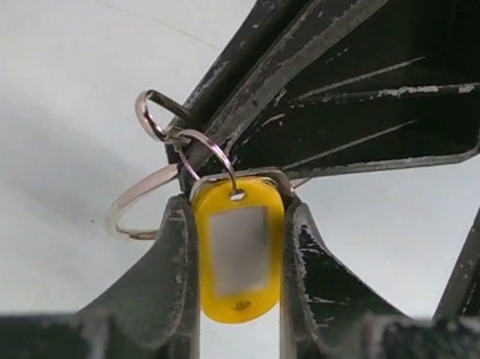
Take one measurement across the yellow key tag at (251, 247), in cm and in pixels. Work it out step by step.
Actual size ≈ 1.6 cm
Endpoints: (201, 253), (282, 245)
Apparent size = √((282 - 201)² + (253 - 245)²) = 81 px
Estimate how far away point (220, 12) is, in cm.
44.4
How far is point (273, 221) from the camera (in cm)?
13.1
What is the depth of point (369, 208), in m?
0.41
